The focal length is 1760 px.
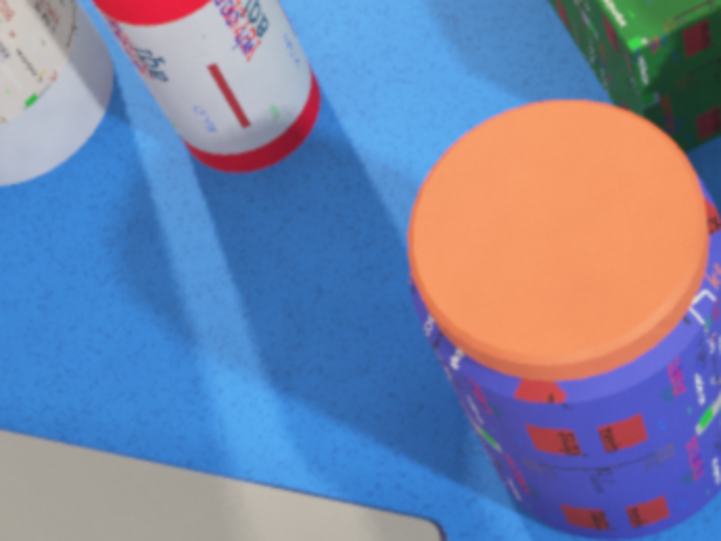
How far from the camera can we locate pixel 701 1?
1.901 feet

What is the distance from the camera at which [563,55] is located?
677mm

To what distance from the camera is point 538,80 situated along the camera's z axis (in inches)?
26.58

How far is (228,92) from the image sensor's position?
0.640 m

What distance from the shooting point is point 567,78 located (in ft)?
2.206

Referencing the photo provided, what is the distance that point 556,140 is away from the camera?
49.1 centimetres

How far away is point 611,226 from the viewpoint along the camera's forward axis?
47.5 centimetres

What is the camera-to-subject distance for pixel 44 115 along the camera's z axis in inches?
27.09

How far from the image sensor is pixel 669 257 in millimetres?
467
